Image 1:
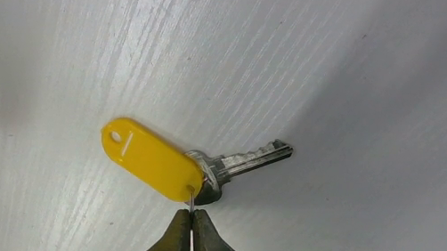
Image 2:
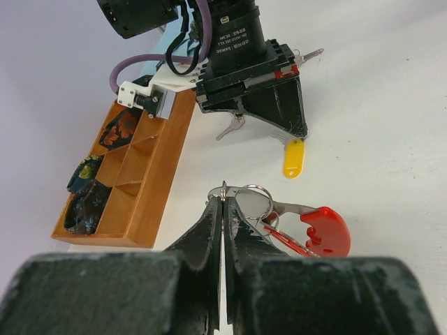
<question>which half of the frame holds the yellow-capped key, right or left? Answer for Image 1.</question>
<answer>left</answer>
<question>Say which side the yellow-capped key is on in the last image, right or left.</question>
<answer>right</answer>
